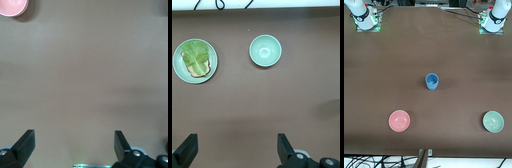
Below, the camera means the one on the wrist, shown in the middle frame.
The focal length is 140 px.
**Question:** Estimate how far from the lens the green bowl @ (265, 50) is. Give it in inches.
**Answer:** 24.3 inches

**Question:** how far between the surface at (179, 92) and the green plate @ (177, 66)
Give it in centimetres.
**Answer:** 11.7 centimetres

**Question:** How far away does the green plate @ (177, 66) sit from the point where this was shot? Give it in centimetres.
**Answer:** 58.3 centimetres

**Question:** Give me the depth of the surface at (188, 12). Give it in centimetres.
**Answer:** 61.4 centimetres

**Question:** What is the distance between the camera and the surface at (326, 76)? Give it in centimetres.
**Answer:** 64.6 centimetres

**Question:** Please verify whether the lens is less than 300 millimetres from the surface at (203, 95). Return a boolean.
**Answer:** False

